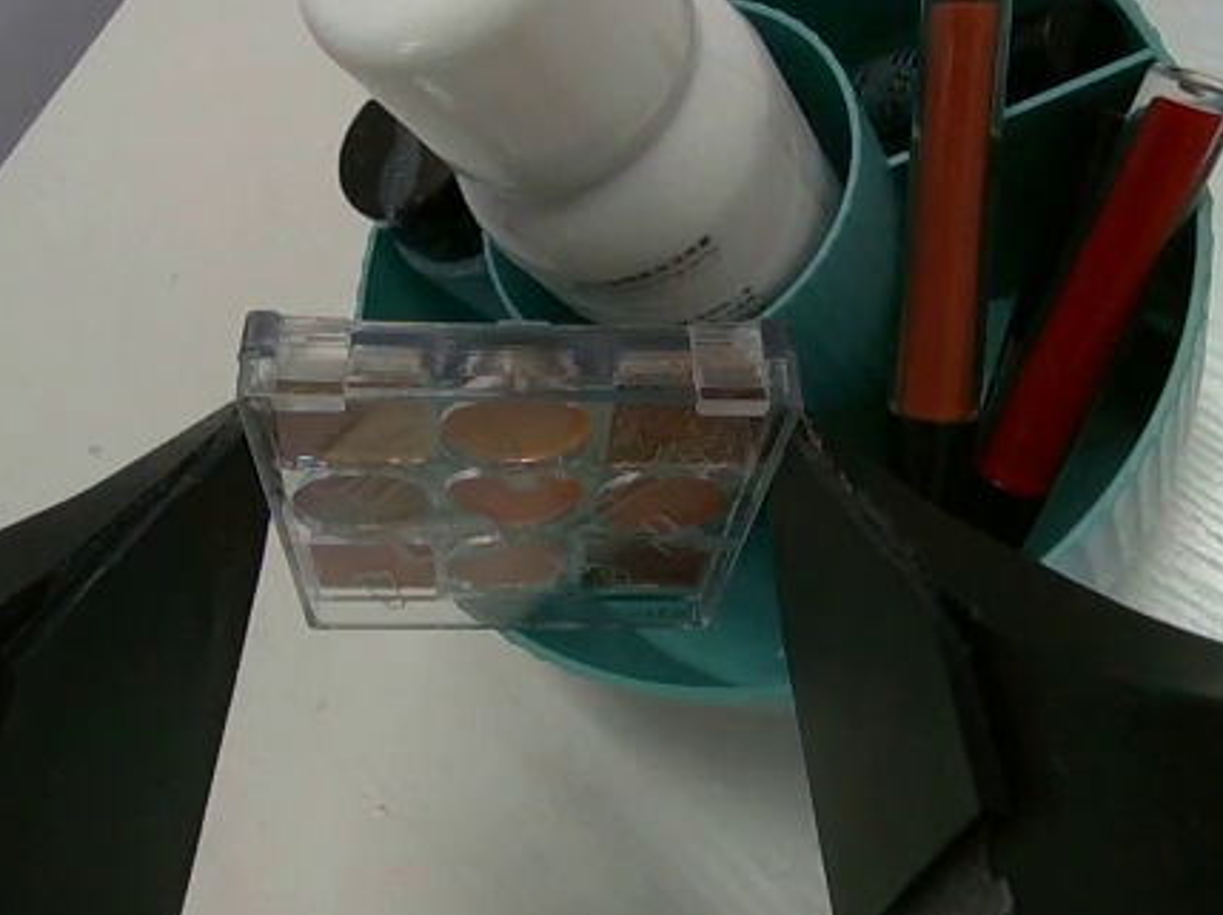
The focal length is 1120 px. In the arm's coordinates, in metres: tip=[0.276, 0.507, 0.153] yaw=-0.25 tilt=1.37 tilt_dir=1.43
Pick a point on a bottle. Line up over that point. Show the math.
Bottle: pixel (568, 69)
Where the gripper would land: (520, 437)
Error right in the picture ≈ 0.029 m
Error up in the picture ≈ 0.021 m
Picture right, in the arm's axes = (cos(yaw), sin(yaw)) = (cos(-0.25), sin(-0.25)) = (0.969, -0.247)
Picture up, in the arm's axes = (-sin(yaw), cos(yaw)) = (0.247, 0.969)
Move = error right * picture right + error up * picture up = 0.029 * (0.969, -0.247) + 0.021 * (0.247, 0.969) = (0.033, 0.013) m
Target = tip + move = (0.276, 0.507) + (0.033, 0.013) = (0.309, 0.520) m
Length of the move = sqrt(0.033^2 + 0.013^2) = 0.035 m
Lined up before the move (within 0.02 m)? 0.035 >= 0.02, so no
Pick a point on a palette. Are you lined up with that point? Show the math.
Palette: pixel (511, 454)
Where the gripper would land: (520, 437)
Error right in the picture ≈ 0.007 m
Error up in the picture ≈ -0.008 m
Picture right, in the arm's axes = (cos(yaw), sin(yaw)) = (cos(-0.25), sin(-0.25)) = (0.969, -0.247)
Picture up, in the arm's axes = (-sin(yaw), cos(yaw)) = (0.247, 0.969)
Move = error right * picture right + error up * picture up = 0.007 * (0.969, -0.247) + (-0.008) * (0.247, 0.969) = (0.005, -0.009) m
Target = tip + move = (0.276, 0.507) + (0.005, -0.009) = (0.281, 0.498) m
Length of the move = sqrt(0.005^2 + (-0.009)^2) = 0.010 m
Lined up (within 0.02 m)? 0.010 < 0.02, so yes
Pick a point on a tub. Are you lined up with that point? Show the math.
Tub: pixel (1090, 540)
Where the gripper would land: (520, 437)
Error right in the picture ≈ 0.065 m
Error up in the picture ≈ -0.012 m
Picture right, in the arm's axes = (cos(yaw), sin(yaw)) = (cos(-0.25), sin(-0.25)) = (0.969, -0.247)
Picture up, in the arm's axes = (-sin(yaw), cos(yaw)) = (0.247, 0.969)
Move = error right * picture right + error up * picture up = 0.065 * (0.969, -0.247) + (-0.012) * (0.247, 0.969) = (0.060, -0.028) m
Target = tip + move = (0.276, 0.507) + (0.060, -0.028) = (0.336, 0.479) m
Length of the move = sqrt(0.060^2 + (-0.028)^2) = 0.066 m
Lined up (within 0.02 m)? 0.066 >= 0.02, so no
